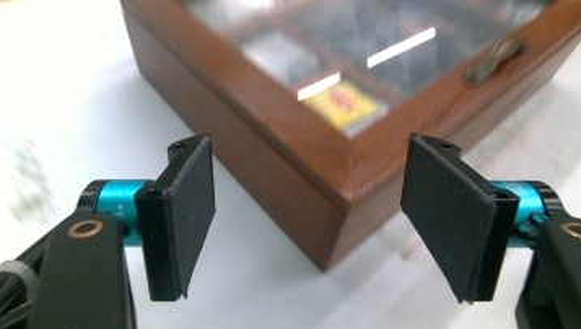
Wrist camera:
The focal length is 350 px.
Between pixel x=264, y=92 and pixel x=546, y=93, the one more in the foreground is pixel x=264, y=92.
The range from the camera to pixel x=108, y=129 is 8.4in.
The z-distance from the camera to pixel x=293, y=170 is 5.5in.
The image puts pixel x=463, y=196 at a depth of 3.2in.
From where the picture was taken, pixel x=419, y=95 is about 6.5in away.
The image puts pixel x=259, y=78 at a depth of 6.5in.
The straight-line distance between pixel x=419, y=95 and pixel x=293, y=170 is 2.9in.
